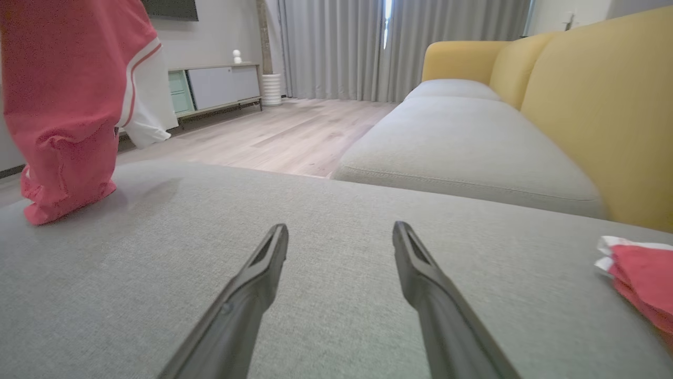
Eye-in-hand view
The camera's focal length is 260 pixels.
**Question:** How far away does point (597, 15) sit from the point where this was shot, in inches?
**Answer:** 48.3 in.

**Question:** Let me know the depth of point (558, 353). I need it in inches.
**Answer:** Roughly 6.5 in.

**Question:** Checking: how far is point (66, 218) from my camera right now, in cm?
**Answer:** The depth is 32.3 cm.

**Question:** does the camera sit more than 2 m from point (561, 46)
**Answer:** no

